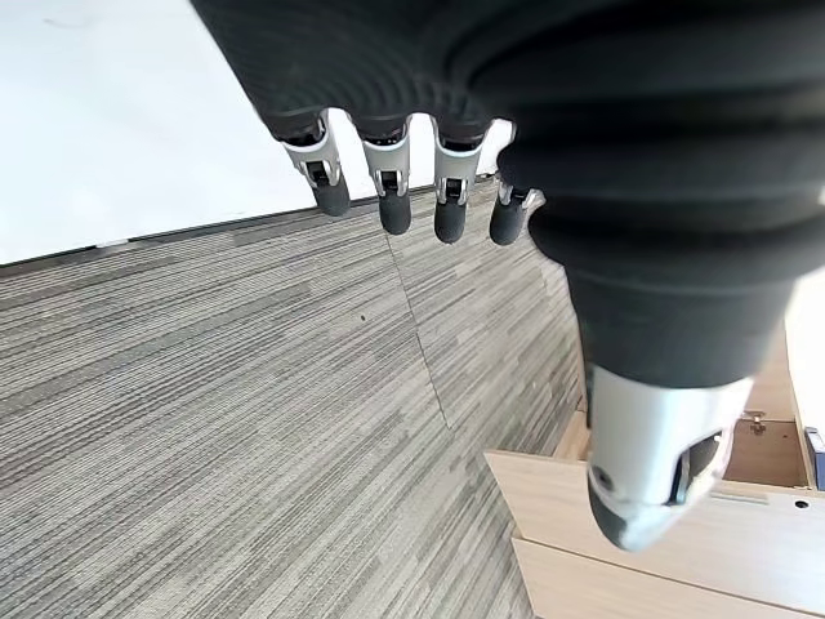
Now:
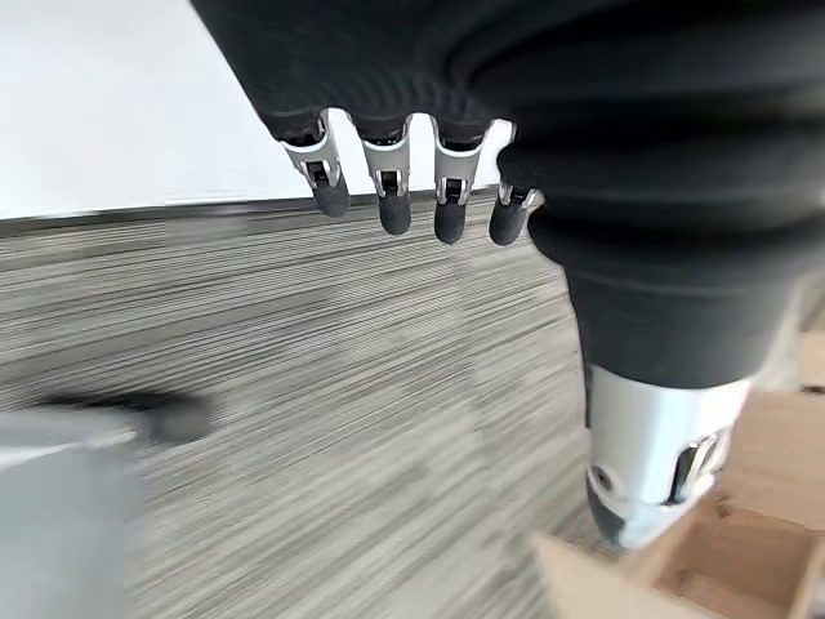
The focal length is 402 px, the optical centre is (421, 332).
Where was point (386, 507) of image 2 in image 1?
[378, 450]
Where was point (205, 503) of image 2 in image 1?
[249, 464]
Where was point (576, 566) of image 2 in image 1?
[518, 466]
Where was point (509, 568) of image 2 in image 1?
[472, 483]
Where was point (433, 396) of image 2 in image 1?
[396, 359]
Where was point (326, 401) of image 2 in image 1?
[322, 373]
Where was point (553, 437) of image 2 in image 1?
[484, 380]
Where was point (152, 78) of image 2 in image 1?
[186, 134]
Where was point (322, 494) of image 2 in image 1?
[332, 446]
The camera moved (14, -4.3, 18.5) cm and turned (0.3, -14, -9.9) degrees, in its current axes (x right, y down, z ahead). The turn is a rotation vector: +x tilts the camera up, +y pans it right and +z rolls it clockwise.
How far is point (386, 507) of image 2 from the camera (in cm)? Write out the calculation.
Same point in image 1: (378, 450)
Lens distortion: small
With the camera's turn undone = (378, 450) rotated by (-0.3, 14, 9.9) degrees = (456, 451)
Parallax in x = 456 − 386 = 70 px
Pixels from centre = 456 − 421 = 35 px
Depth = (focal length × move right − pixels from centre × move ahead) ÷ parallax = (402 × 14 − 35 × 18.5) ÷ 70 = (5628 − 647.5) ÷ 70 = 4980.5 ÷ 70 = 71.2 cm
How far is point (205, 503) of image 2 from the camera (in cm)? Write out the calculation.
Same point in image 1: (249, 464)
Lens distortion: small
With the camera's turn undone = (249, 464) rotated by (-0.3, 14, 9.9) degrees = (337, 435)
Parallax in x = 337 − 205 = 132 px
Pixels from centre = 337 − 421 = -84 px
Depth = (focal length × move right − pixels from centre × move ahead) ÷ parallax = (402 × 14 − (-84) × 18.5) ÷ 132 = (5628 − (-1554)) ÷ 132 = 7182 ÷ 132 = 54.4 cm
